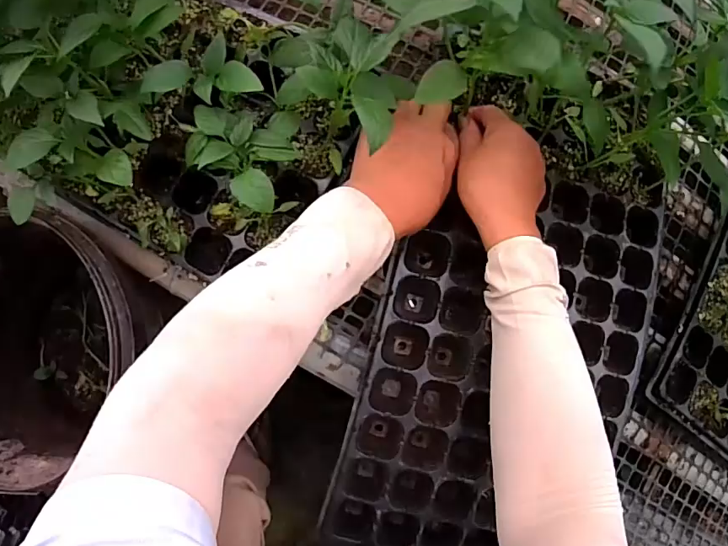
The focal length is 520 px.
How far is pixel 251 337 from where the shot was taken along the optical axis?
28.0cm

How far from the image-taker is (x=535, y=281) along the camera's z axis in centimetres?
36.0

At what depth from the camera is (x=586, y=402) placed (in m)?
0.338

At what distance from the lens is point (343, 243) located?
33.6 centimetres

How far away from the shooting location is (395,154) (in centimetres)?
40.0

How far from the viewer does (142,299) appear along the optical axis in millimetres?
481

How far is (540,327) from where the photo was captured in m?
0.351

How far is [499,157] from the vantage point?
397 millimetres
